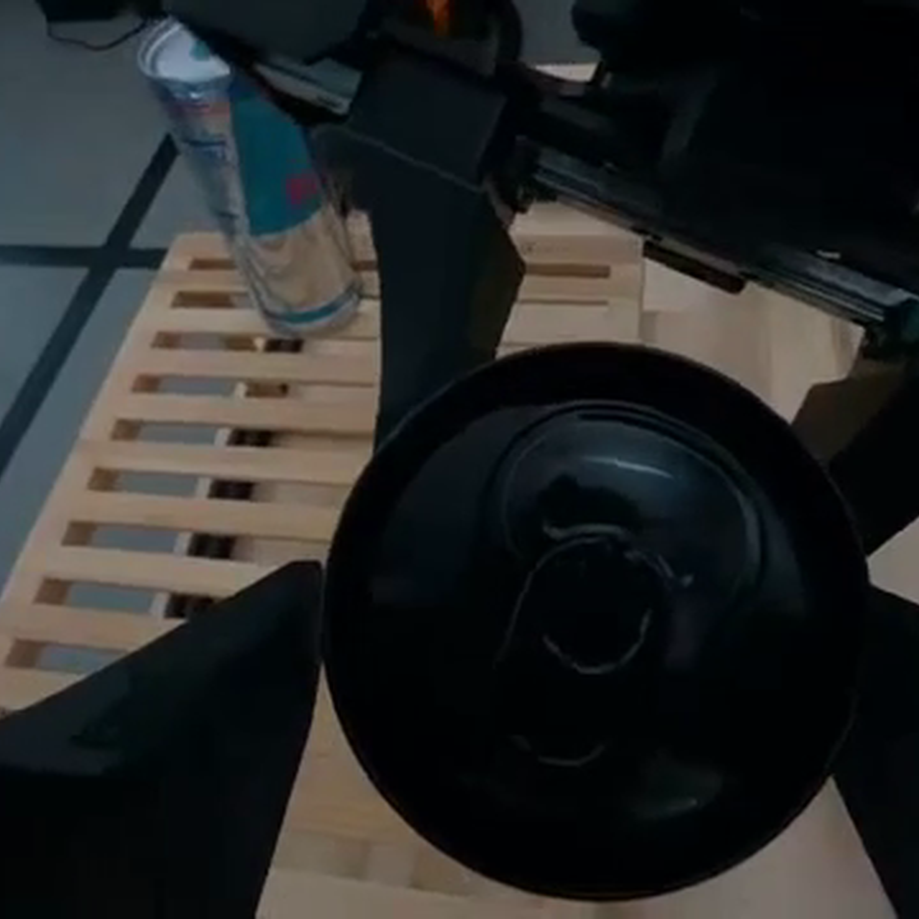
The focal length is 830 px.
Q: fingertip offset to the tall slim silver-and-blue can @ (x=254, y=177) in gripper frame? I need it in inches.
=> left by 4.2 inches / up by 2.1 inches / forward by 9.5 inches
